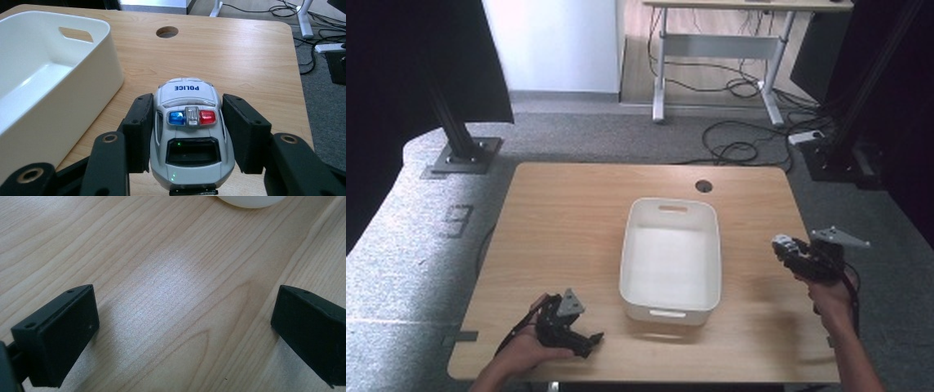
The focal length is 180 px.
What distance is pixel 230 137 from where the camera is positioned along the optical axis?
0.09 m

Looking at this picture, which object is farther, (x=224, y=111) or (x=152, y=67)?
(x=152, y=67)

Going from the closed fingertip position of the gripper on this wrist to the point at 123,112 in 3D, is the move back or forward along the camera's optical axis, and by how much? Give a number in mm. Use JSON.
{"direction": "forward", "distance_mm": 142}

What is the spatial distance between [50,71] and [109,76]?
0.541 ft

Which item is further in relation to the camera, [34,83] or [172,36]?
[172,36]

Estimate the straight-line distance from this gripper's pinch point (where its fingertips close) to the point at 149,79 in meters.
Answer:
0.19

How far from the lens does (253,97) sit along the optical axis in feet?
0.83

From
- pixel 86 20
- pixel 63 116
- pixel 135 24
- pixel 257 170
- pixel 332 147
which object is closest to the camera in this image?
pixel 257 170

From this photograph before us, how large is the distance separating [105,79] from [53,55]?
0.586ft

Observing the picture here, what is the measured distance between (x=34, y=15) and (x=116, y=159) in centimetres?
34.5

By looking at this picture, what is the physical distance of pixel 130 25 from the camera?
1.389 ft

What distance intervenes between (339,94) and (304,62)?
302mm

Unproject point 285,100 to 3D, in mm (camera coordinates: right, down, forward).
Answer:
(159, 3, 246)

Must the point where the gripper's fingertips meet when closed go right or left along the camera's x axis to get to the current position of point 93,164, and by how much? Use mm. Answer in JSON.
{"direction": "left", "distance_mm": 34}

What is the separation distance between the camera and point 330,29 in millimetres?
1433

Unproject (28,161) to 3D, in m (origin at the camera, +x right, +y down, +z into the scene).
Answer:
(-0.136, 0.059, 0.166)

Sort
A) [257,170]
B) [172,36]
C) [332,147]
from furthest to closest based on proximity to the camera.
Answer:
[332,147] > [172,36] > [257,170]

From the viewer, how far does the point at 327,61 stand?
1185 mm

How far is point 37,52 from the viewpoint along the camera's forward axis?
1.050ft

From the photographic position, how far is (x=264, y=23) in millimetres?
381

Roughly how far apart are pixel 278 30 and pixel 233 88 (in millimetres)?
198

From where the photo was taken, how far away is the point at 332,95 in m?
1.02

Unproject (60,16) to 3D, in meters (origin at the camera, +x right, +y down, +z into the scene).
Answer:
(-0.175, -0.127, 0.274)

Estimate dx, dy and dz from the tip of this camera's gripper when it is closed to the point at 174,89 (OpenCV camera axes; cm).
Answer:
(-0.8, -1.3, -1.7)

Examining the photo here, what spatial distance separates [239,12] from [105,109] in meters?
1.82

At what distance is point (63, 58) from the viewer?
33.5 cm
